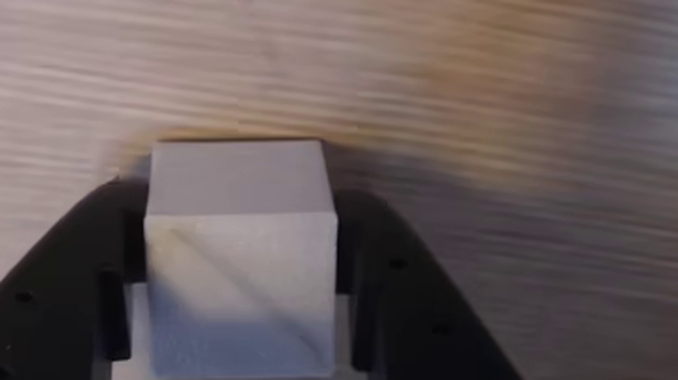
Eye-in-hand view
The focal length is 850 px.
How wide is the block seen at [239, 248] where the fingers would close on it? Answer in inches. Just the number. 1.0
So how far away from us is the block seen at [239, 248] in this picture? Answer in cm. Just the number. 11.4
